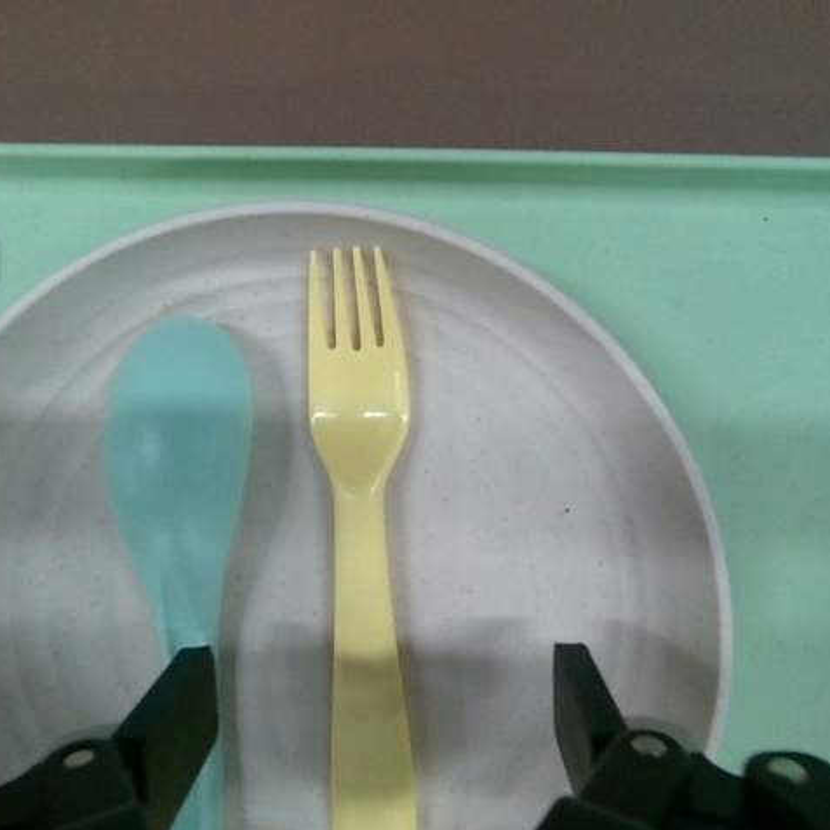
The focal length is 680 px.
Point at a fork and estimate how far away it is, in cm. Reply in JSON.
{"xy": [364, 524], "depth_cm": 16.2}
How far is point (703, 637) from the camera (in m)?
0.15
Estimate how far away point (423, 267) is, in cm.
15.6
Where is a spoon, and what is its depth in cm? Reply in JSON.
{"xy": [185, 453], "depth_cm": 15.3}
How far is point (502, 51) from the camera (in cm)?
17.4
